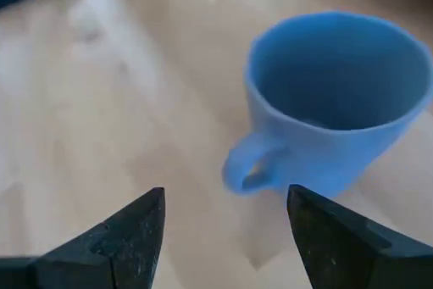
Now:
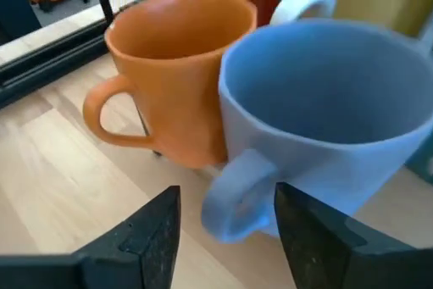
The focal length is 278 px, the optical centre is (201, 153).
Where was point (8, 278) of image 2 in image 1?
on the gripper
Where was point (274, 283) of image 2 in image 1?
[368, 12]
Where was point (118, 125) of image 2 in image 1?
out of view
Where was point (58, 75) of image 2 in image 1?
out of view
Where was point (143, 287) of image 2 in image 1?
on the gripper
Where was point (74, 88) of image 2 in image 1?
out of view
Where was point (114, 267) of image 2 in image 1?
on the gripper
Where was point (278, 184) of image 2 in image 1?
on the gripper
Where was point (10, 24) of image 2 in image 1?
out of view
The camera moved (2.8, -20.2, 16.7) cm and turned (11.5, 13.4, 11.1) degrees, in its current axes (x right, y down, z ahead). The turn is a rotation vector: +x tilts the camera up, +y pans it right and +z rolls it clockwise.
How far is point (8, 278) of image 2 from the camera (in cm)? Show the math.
Same point in image 1: it moves with the camera, so can't triangulate
Depth ~ 3.5 cm
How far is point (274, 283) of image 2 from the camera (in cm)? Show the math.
Same point in image 1: (368, 12)
Lens distortion: small
Without the rotation = (368, 12) rotated by (-11.5, -13.4, -11.1) degrees = (261, 67)
Shift in y = 67 - 283 = -216 px
Pixels from centre = 67 - 153 = -86 px
Depth = (focal length * move down - pixels from centre * move ahead) / shift = (278 * (-20.2) - (-86) * 16.7) / (-216) = (-5615.6 - (-1436.2)) / (-216) = -4179.4 / (-216) = 19.3 cm
